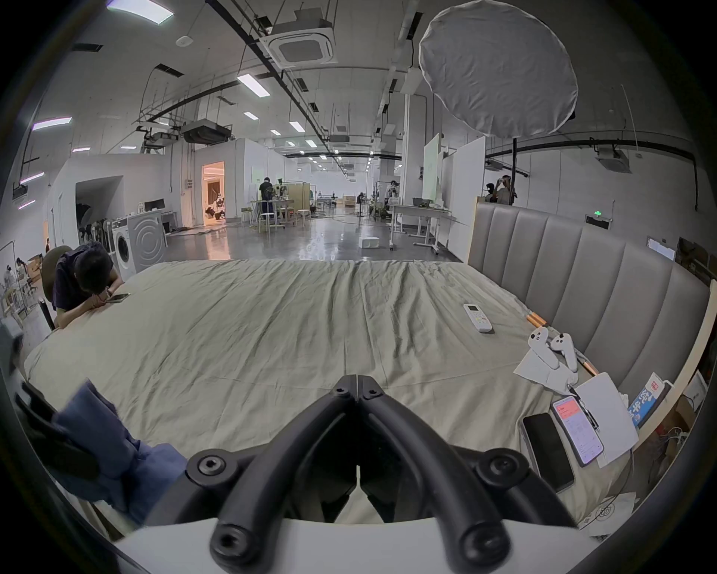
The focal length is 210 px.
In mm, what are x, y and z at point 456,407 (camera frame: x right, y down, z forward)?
(169, 207, 303)

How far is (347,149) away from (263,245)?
17.225 ft

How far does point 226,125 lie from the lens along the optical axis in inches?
190.29

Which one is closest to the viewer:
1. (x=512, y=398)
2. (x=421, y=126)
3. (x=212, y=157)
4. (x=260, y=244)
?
(x=512, y=398)

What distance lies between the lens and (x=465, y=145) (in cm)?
245.4

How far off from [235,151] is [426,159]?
597.5 cm

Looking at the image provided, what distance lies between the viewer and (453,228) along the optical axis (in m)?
3.15

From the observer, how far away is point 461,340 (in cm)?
47.6

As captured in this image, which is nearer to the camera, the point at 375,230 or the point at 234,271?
the point at 234,271

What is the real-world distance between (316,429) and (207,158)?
28.314 feet

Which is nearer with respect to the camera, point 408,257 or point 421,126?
point 408,257

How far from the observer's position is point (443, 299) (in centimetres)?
67.5

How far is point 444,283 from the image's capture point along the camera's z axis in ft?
2.65

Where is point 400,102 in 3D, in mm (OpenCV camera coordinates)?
(1305, -5725, 4849)

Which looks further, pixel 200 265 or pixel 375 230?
pixel 375 230

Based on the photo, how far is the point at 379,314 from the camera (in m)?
0.58

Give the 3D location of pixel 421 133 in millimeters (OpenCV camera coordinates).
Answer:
(1757, -4276, 4749)

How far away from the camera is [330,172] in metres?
6.52

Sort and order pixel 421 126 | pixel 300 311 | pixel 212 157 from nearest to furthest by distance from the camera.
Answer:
pixel 300 311 → pixel 421 126 → pixel 212 157

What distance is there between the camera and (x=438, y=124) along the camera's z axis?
15.144 feet

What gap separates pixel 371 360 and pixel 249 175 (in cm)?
767.8

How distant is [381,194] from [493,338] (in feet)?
22.80

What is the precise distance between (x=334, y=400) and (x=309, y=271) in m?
0.82
